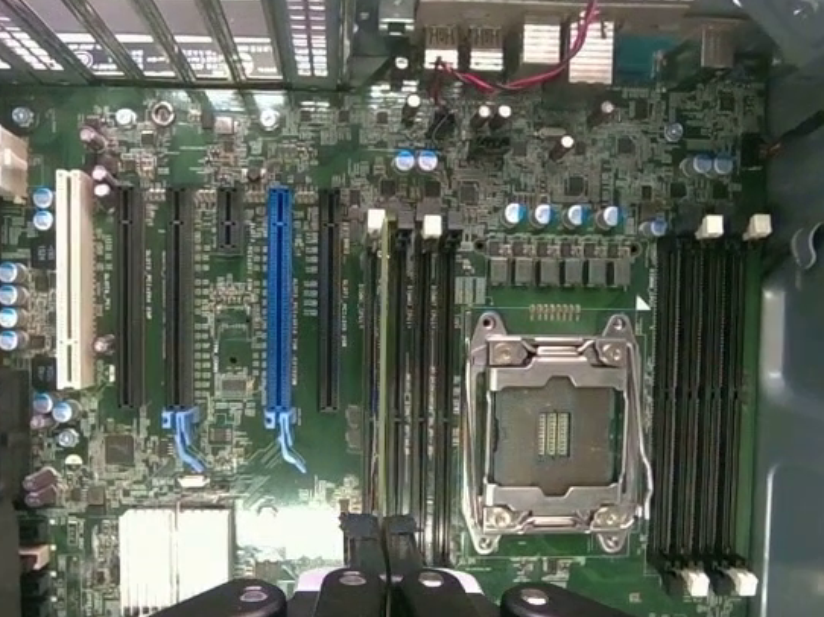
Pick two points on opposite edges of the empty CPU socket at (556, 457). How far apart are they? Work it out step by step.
Physical span ≈ 8.2 cm
Opposite edges: (555, 337), (557, 531)
Apparent span = √((557 − 555)² + (531 − 337)²) = 194 px
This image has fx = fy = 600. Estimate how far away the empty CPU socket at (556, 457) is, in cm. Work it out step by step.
Distance from the camera = focal length × physical span / apparent span = 600 × 8.2 / 194 = 25.4 cm
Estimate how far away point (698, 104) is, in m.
0.252
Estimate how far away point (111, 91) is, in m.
0.243
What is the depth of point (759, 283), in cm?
25.6
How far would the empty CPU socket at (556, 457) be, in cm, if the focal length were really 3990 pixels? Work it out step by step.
Distance from the camera = focal length × physical span / apparent span = 3990 × 8.2 / 194 = 168.6 cm
